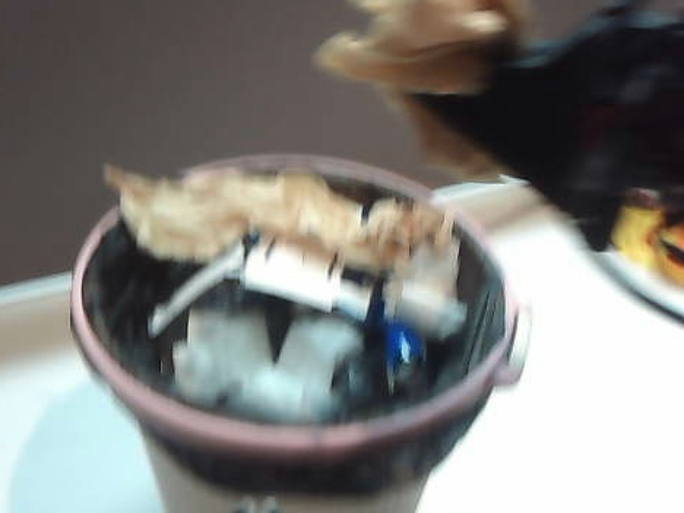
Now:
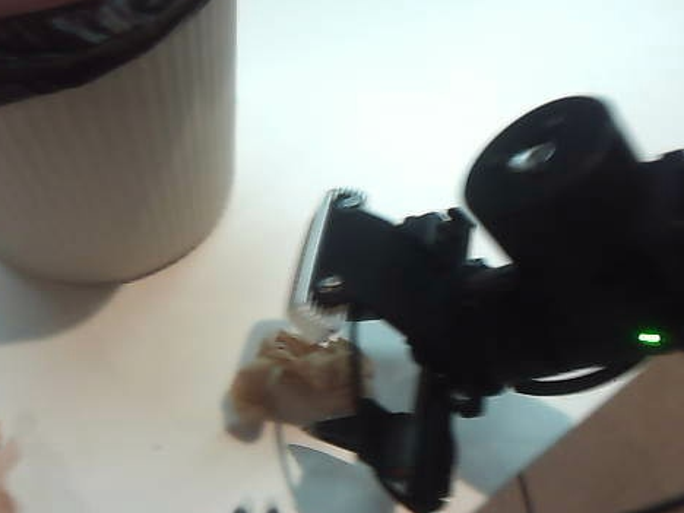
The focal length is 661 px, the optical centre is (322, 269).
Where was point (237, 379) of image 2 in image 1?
out of view
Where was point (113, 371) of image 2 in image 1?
out of view
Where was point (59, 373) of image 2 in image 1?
out of view
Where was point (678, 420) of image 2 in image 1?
out of view
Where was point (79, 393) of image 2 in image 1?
out of view
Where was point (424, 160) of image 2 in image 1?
out of view
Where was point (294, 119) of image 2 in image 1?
[467, 478]
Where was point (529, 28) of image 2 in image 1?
out of view
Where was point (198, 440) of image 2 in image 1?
out of view
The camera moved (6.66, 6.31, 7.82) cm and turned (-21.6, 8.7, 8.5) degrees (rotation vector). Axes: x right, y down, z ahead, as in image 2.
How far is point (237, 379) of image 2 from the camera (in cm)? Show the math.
Match in image 1: out of view, so can't triangulate
Depth ≈ 40.4 cm
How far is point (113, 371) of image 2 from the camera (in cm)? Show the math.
Match in image 1: out of view, so can't triangulate
Depth ≈ 42.5 cm
